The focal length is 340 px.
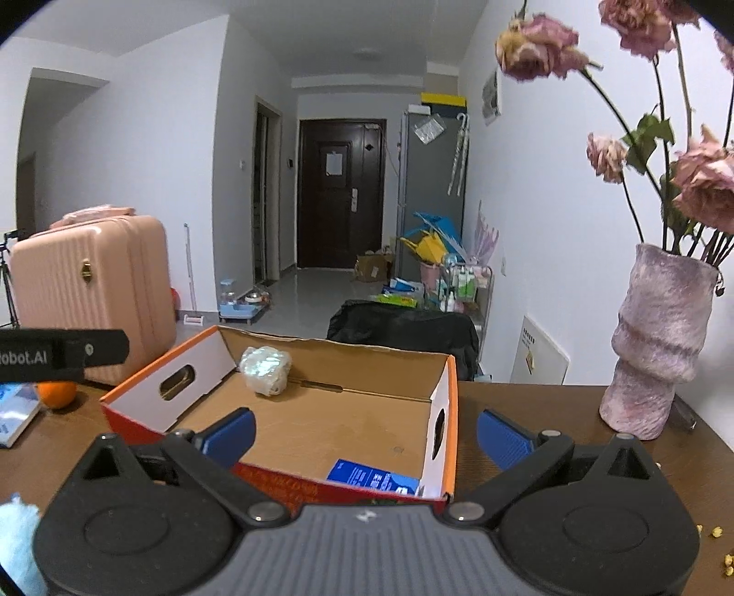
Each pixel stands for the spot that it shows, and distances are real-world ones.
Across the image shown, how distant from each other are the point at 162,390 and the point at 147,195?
2.817 m

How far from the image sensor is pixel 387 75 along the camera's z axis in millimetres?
3418

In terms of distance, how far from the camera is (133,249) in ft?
1.183

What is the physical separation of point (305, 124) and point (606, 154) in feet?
15.206

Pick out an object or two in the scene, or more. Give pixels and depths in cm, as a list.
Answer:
- desk (527, 413): 40.1 cm

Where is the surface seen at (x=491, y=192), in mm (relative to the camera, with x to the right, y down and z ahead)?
(744, -839, 1846)

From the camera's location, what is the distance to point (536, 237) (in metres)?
1.214

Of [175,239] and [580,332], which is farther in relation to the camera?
[175,239]

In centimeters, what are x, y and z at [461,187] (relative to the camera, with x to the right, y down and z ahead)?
(77.9, -119.5, 259.4)

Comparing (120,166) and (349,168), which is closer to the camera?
(120,166)

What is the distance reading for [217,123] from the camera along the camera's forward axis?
212.7 cm

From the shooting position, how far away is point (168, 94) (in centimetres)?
195.2

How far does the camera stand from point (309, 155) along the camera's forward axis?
4151mm

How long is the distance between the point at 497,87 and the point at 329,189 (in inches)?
123.96

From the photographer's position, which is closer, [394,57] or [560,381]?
[560,381]

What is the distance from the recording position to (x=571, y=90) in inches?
30.15

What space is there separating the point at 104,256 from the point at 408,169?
264.8 cm

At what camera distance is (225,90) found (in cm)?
208.7
